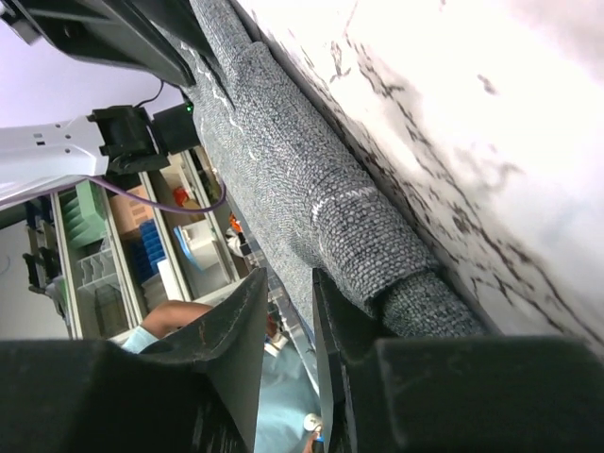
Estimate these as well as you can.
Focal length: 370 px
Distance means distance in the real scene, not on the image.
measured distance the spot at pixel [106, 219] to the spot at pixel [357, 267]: 2.71 meters
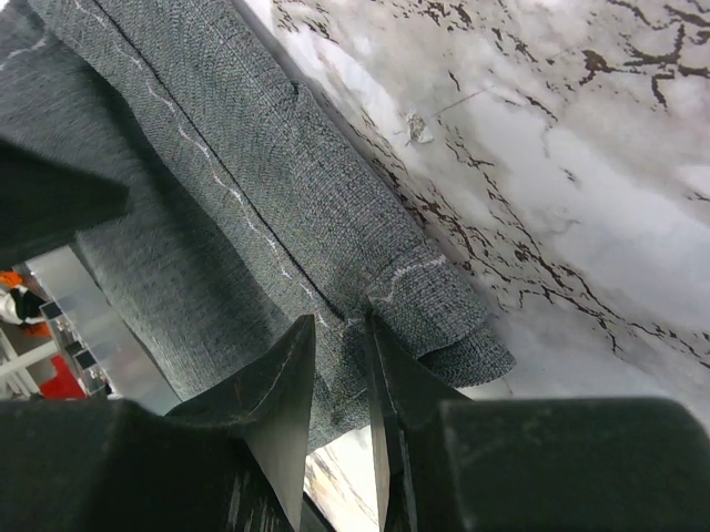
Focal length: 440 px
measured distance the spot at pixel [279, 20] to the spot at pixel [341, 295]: 0.09 meters
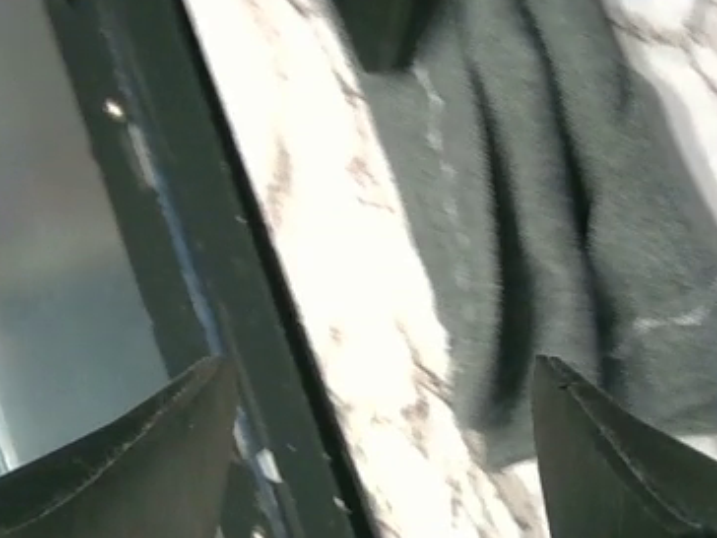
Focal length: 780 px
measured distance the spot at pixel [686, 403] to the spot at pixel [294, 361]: 0.20 meters
